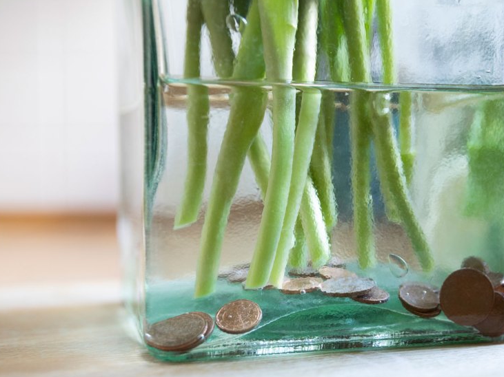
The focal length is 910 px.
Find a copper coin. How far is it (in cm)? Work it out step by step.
Location: (177, 332)
Endpoints: (145, 340), (207, 325)
Apparent size = √((207 − 145)² + (340 − 325)²) = 64 px
Physical size ≈ 2.6 cm
Depth = focal length × physical size / apparent size = 910 × 2.6 / 64 = 37.0 cm
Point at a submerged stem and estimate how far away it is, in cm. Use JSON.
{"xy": [232, 151], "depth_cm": 37.1}
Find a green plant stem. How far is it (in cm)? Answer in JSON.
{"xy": [303, 126], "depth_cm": 37.4}
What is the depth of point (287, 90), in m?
0.369
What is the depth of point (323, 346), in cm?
38.6
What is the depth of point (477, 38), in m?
0.397
